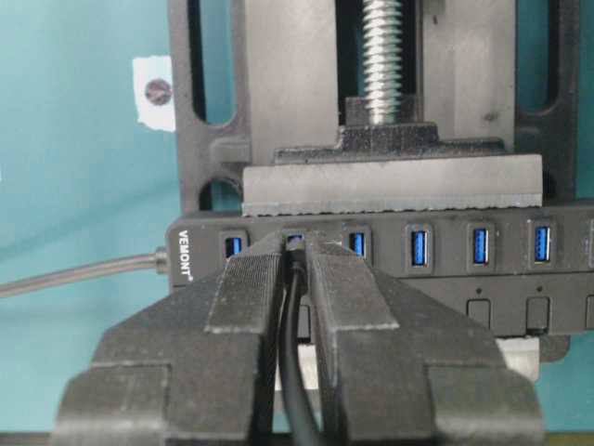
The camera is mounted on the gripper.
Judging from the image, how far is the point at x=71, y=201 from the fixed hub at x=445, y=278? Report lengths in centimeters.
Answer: Somewhere around 16.0 centimeters.
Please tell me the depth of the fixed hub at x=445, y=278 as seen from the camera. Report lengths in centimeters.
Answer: Its depth is about 20.5 centimeters.
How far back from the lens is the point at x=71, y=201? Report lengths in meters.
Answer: About 0.259 meters from the camera.
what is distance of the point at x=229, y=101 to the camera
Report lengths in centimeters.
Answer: Around 25.2 centimeters.
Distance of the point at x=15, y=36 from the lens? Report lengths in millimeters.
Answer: Roughly 248 millimeters.
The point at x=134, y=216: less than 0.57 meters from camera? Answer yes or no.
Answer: yes
